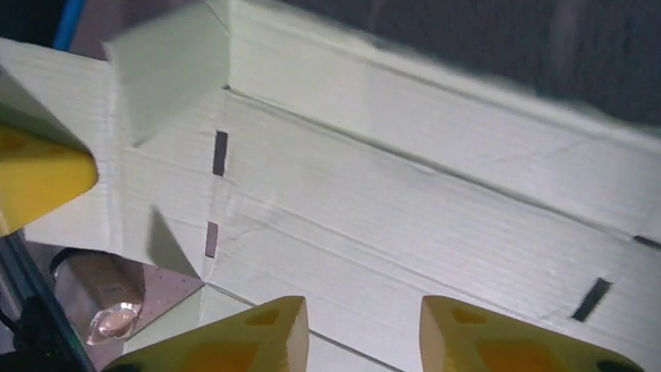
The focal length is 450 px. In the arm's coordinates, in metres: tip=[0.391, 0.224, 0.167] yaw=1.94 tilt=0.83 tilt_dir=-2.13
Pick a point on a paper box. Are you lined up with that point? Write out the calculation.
Paper box: at (282, 153)
Going straight down, the gripper lands at: (486, 280)
Gap right in the picture: about -0.061 m
Gap up in the picture: about 0.047 m
Picture right, in the arm's axes = (cos(yaw), sin(yaw)) = (cos(1.94), sin(1.94)) = (-0.361, 0.933)
Picture up, in the arm's axes = (-sin(yaw), cos(yaw)) = (-0.933, -0.361)
Move = gap right * picture right + gap up * picture up = -0.061 * (-0.361, 0.933) + 0.047 * (-0.933, -0.361) = (-0.022, -0.074) m
Target = tip + move = (0.391, 0.224) + (-0.022, -0.074) = (0.369, 0.150) m
Distance to move = sqrt((-0.022)^2 + (-0.074)^2) = 0.077 m
Lined up (within 0.02 m)? 0.077 >= 0.02, so no
